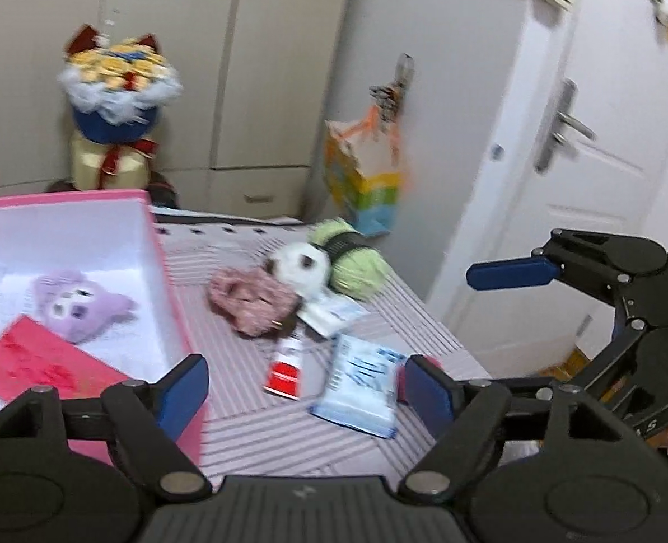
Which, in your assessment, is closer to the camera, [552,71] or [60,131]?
[552,71]

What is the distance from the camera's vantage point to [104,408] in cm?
8.2

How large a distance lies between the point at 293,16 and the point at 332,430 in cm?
110.2

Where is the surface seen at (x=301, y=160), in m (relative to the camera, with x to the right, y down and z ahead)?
(-0.105, -0.367, 1.350)

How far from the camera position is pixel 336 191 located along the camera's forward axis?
1.095 meters

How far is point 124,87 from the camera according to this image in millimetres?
684

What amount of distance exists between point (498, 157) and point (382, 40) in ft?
1.667

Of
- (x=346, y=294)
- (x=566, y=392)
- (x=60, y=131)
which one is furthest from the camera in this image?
(x=60, y=131)

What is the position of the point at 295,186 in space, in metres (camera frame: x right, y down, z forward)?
(-0.130, -0.290, 1.406)

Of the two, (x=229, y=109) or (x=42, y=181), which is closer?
(x=42, y=181)

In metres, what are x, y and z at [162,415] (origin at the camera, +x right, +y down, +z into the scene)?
(-0.045, 0.038, 0.099)

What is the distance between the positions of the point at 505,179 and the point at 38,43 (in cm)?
113.4

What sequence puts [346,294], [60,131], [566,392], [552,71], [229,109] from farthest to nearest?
1. [229,109]
2. [60,131]
3. [552,71]
4. [346,294]
5. [566,392]

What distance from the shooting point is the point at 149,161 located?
0.872m

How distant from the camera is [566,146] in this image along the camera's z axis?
33.68 inches

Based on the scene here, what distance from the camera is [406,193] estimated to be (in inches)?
39.54

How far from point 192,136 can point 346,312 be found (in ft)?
2.777

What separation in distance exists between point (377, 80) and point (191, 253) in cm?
78.1

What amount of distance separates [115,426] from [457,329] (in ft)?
3.595

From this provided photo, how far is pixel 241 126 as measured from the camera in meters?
1.161

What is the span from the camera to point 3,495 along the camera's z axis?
4.3 cm

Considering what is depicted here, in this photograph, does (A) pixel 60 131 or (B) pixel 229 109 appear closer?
(A) pixel 60 131

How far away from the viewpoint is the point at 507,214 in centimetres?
90.4
